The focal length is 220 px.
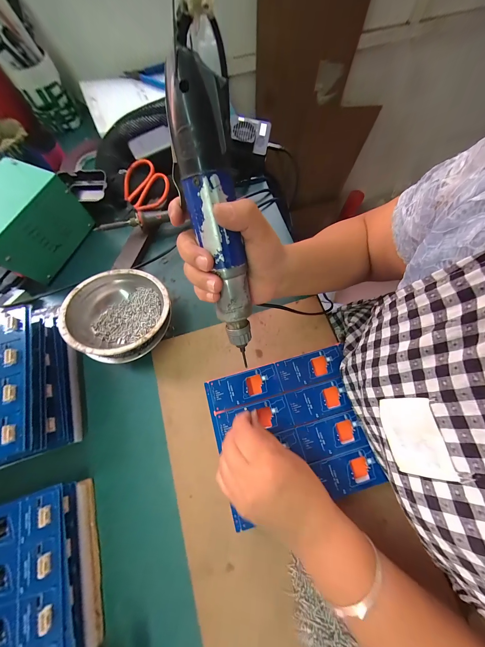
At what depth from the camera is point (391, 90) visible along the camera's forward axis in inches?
20.88

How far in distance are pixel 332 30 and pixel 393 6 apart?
17.5 centimetres

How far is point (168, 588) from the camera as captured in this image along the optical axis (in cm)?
24.3

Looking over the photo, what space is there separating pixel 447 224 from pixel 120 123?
0.51m

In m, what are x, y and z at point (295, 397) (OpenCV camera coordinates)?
(0.068, 0.094, 0.281)

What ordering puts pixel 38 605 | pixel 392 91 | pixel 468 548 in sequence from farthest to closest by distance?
pixel 392 91 → pixel 38 605 → pixel 468 548

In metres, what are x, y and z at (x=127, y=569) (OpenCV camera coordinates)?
(-0.128, 0.273, 0.246)

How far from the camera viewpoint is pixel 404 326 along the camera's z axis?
0.641 feet

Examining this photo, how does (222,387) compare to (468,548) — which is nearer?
(468,548)

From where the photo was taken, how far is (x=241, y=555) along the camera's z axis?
0.813 feet

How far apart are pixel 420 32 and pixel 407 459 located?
76.6cm

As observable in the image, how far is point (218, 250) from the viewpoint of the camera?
182 millimetres

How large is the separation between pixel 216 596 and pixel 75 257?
49.7 centimetres

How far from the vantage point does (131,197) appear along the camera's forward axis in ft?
1.24

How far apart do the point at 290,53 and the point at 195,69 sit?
1.456 feet

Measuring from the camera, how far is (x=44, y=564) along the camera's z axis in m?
0.22

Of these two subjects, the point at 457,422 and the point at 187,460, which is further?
the point at 187,460

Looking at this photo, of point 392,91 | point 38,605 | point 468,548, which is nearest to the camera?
point 468,548

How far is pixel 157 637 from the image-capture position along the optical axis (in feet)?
0.75

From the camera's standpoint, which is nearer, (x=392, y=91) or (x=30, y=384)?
(x=30, y=384)

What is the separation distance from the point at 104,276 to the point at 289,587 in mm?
429

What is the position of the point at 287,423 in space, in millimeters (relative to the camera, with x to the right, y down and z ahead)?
(55, 123, 272)

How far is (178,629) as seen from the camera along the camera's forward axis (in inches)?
9.12
